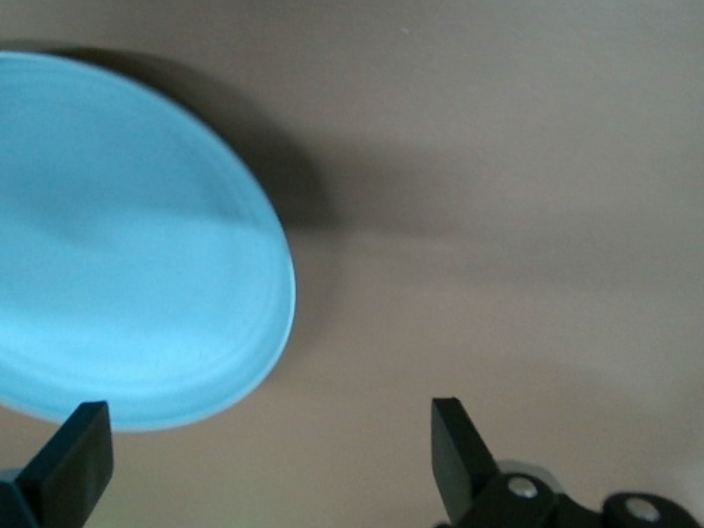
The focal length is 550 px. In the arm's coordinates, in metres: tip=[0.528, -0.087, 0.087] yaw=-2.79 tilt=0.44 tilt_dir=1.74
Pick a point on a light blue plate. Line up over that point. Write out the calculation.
Light blue plate: pixel (69, 247)
Spot straight below the gripper: (300, 226)
Offset right in the picture ~ -0.107 m
Offset up in the picture ~ -0.010 m
Picture right, in the arm's axes = (cos(yaw), sin(yaw)) = (cos(-2.79), sin(-2.79)) = (-0.939, -0.344)
Picture up, in the arm's axes = (-sin(yaw), cos(yaw)) = (0.344, -0.939)
Move = offset right * picture right + offset up * picture up = -0.107 * (-0.939, -0.344) + (-0.010) * (0.344, -0.939) = (0.097, 0.046) m
New position = tip + move = (0.528, -0.087) + (0.097, 0.046) = (0.625, -0.041) m
Length of the move = sqrt(0.097**2 + 0.046**2) = 0.107 m
Lined up before the move (within 0.02 m)? 0.107 >= 0.02, so no
